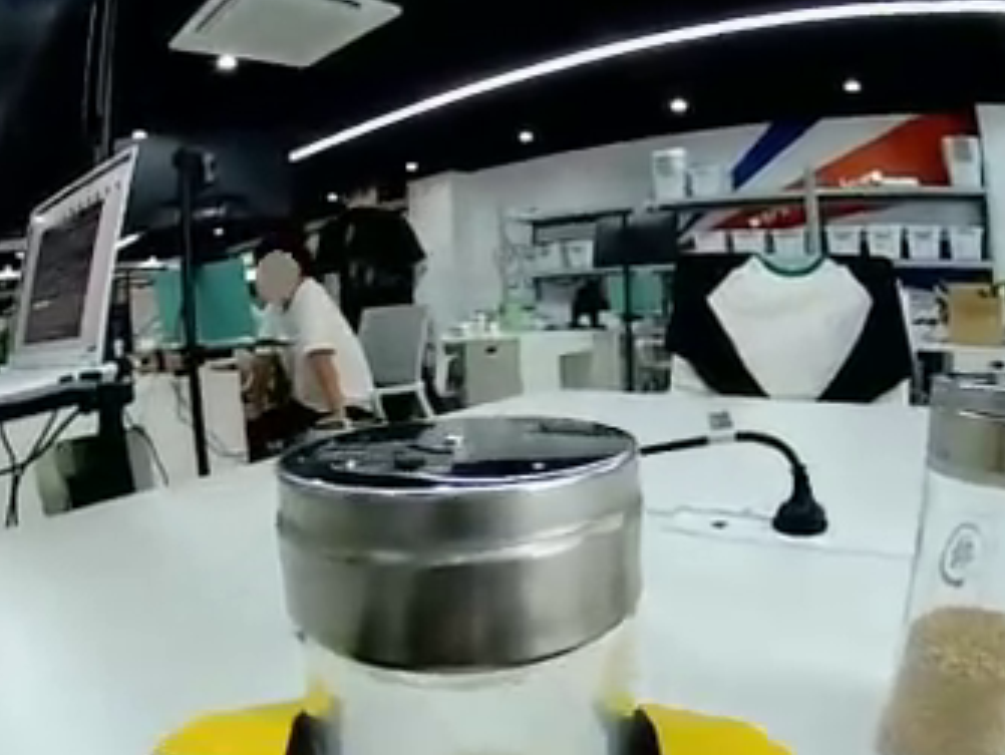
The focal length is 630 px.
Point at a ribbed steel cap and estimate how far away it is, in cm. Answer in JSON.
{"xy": [455, 545], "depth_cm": 7.0}
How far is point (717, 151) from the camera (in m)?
4.90
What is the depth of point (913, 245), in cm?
369.1
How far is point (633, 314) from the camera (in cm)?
370.6
